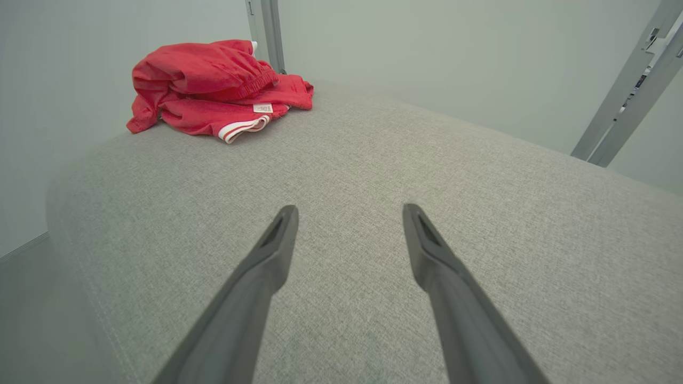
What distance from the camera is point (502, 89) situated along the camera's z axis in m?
0.61

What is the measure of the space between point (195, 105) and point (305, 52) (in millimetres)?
689

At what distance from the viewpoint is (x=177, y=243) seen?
0.23 meters

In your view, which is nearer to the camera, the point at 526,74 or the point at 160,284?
the point at 160,284

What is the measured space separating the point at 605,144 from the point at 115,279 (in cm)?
83.0

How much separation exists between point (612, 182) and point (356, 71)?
70.8cm

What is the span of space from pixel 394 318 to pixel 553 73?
0.63 meters

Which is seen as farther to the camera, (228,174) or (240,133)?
(240,133)

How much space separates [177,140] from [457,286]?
38.8 cm

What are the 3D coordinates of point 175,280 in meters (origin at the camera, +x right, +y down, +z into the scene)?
(-0.132, 0.071, 0.206)

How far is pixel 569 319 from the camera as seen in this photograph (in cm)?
16.6

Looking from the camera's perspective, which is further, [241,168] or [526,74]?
[526,74]

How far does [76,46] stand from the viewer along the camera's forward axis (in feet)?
1.72

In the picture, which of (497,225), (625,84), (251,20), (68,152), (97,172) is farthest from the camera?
(251,20)

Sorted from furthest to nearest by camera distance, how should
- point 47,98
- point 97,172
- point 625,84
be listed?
point 47,98
point 625,84
point 97,172

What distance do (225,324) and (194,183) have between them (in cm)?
26.0

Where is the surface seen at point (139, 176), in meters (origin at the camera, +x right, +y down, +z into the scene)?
(-0.233, -0.017, 0.299)

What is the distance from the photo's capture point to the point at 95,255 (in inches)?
9.29

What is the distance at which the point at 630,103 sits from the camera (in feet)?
1.56

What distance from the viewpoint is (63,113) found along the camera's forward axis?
549 mm

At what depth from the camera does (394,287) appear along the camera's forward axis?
187 mm

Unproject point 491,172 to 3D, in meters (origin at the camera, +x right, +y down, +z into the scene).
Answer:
(0.163, -0.020, 0.285)

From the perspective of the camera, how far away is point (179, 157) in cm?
32.0
